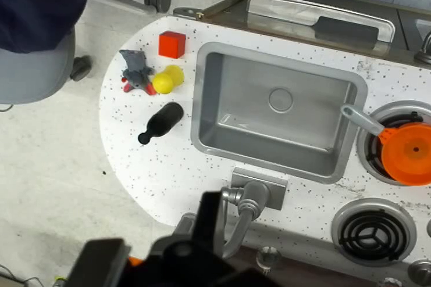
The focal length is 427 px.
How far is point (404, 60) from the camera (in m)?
0.580
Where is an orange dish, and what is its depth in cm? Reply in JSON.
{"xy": [411, 150], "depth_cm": 59.3}
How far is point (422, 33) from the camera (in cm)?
75.8
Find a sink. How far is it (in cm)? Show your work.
Location: (269, 111)
Endpoints: (194, 96), (356, 131)
Span in the image = √((356 - 194)² + (131 - 96)²) = 166 px
Real span ≈ 25.1 cm
Distance from the camera = focal length · real span / span in the image = 427 · 25.1 / 166 = 64.6 cm
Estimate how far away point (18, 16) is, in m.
0.696
